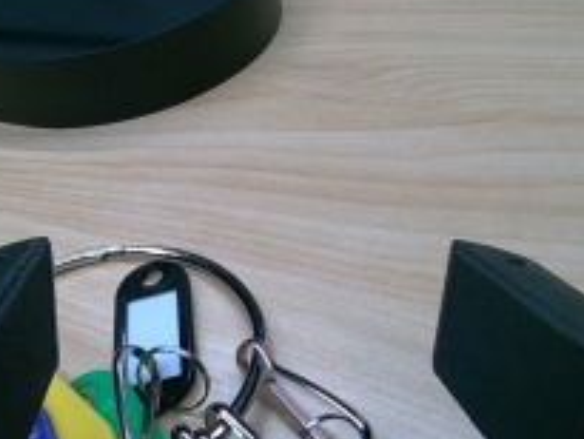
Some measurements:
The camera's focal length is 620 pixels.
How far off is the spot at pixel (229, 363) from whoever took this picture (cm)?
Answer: 15.1 cm
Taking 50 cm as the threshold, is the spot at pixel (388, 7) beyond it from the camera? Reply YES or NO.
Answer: NO
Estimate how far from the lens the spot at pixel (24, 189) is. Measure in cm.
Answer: 20.9 cm
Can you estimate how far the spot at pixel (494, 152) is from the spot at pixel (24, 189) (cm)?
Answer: 15.6 cm
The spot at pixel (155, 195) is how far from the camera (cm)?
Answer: 20.1 cm
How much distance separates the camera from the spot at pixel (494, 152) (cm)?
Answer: 20.3 cm
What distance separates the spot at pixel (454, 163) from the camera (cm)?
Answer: 20.0 cm
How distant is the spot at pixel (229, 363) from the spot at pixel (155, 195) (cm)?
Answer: 7.3 cm
